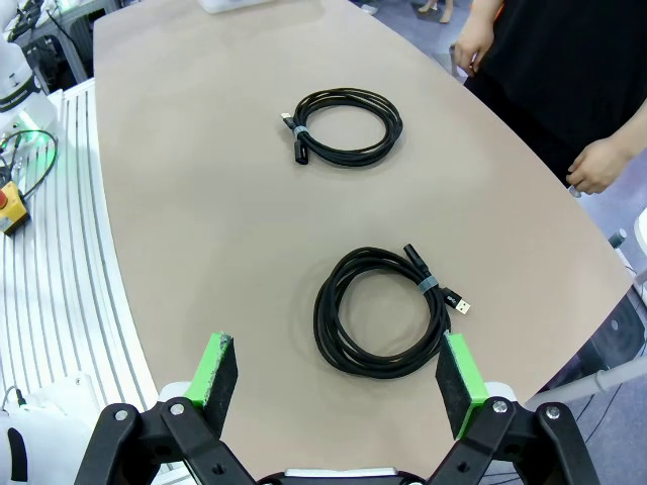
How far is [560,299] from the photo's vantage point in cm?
37.8

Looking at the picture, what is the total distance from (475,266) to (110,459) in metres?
0.400

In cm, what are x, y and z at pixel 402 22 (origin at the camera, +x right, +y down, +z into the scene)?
(62.7, -183.5, 249.4)

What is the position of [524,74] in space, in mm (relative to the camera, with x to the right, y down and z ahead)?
(375, -332, 559)

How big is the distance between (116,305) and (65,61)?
2469mm

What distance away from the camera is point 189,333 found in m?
0.345

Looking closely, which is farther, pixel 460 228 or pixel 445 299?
pixel 460 228

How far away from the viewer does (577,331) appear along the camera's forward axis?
35.8 centimetres

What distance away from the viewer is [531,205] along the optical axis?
44.4 cm

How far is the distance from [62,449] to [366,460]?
36.4cm

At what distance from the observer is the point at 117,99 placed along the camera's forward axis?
528mm

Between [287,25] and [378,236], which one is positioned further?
[287,25]

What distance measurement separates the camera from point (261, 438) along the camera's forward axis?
30.0cm

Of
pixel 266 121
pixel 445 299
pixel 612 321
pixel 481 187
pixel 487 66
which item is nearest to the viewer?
pixel 445 299

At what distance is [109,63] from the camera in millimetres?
595

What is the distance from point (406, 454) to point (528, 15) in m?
0.704

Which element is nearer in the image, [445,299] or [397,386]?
[397,386]

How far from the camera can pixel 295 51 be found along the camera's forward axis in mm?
596

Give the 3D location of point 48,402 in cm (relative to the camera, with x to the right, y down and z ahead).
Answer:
(-41.6, 22.8, 39.9)

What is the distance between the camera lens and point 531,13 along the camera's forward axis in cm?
47.8

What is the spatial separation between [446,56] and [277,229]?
8.182ft

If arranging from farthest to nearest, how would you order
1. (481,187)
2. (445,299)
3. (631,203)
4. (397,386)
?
(631,203), (481,187), (445,299), (397,386)

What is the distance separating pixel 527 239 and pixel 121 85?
2.320 feet
